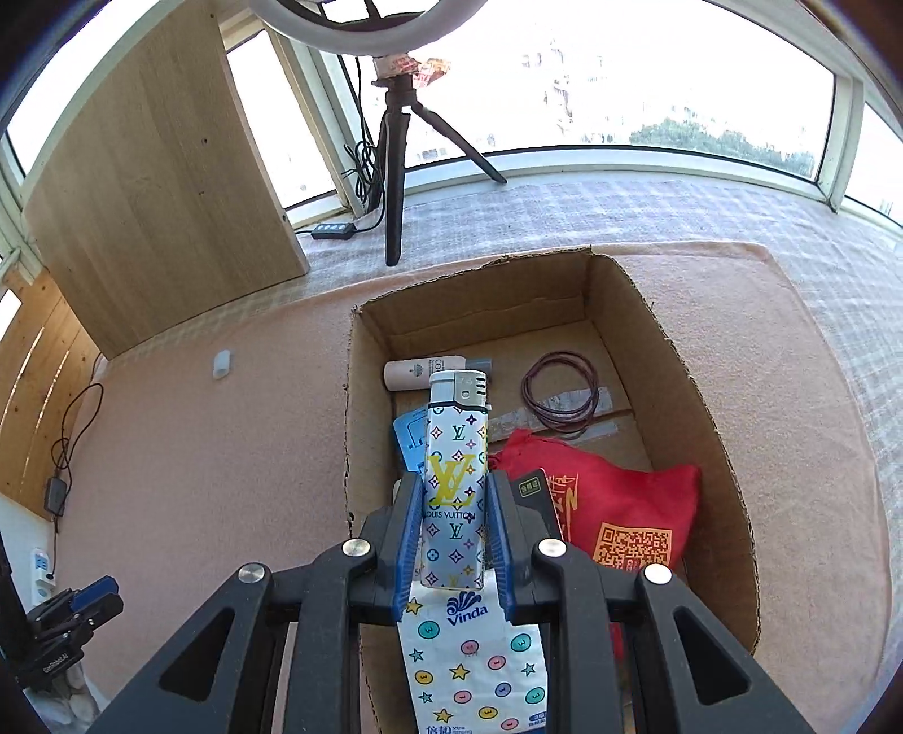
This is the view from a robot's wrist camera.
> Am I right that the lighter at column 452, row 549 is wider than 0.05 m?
No.
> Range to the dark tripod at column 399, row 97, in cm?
24.5 cm.
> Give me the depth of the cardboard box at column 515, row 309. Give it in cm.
23.7 cm.
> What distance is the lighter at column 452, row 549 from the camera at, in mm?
112 mm.
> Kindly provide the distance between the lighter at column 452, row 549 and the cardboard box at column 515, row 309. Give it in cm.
17.4 cm.
